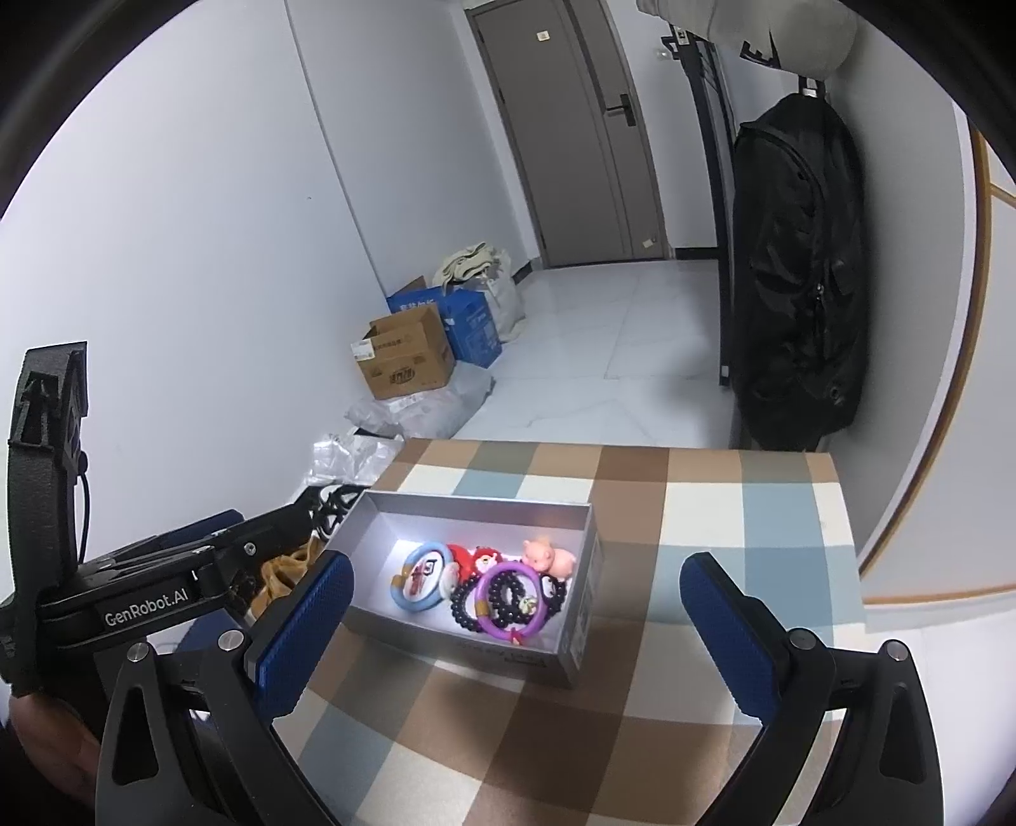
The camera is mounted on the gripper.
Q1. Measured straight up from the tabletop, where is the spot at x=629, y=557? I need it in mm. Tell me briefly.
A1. Measured up from the tabletop, the spot at x=629, y=557 is at 0 mm.

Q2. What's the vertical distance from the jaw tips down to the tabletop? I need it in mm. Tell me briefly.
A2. To bring its tips level with the tabletop, the hand must descend 130 mm.

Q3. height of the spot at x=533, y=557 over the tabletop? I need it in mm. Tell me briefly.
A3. The spot at x=533, y=557 is 33 mm above the tabletop.

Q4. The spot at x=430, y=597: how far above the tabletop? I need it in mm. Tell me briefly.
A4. Measured up from the tabletop, the spot at x=430, y=597 is at 15 mm.

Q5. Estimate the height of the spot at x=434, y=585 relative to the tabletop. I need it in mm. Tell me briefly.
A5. Relative to the tabletop, the height of the spot at x=434, y=585 is 21 mm.

